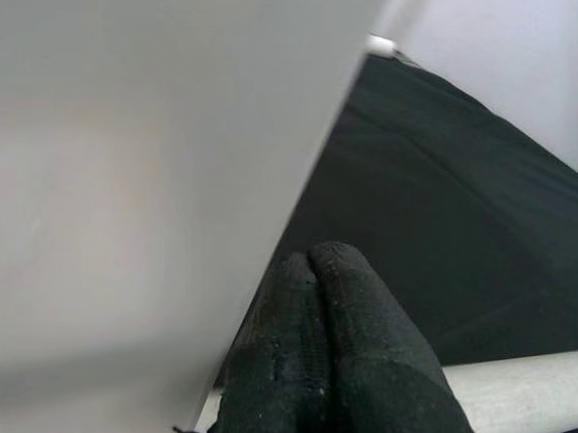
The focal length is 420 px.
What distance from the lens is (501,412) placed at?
0.206 meters

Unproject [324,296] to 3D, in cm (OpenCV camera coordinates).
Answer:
(0.6, 1.4, 7.4)

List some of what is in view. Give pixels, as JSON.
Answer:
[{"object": "white tabletop", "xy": [136, 179]}]

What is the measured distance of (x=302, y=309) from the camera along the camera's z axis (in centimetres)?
6.9

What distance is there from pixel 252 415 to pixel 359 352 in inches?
0.69

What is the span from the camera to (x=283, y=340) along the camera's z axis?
0.064 m

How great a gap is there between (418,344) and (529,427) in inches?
7.95

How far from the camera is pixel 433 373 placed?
0.203 feet

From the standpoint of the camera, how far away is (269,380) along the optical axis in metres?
0.059

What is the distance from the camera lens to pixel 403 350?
62 millimetres

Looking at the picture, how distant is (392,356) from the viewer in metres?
0.061

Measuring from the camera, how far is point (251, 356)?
0.063 m

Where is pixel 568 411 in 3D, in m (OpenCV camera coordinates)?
(0.150, 0.105, 0.226)
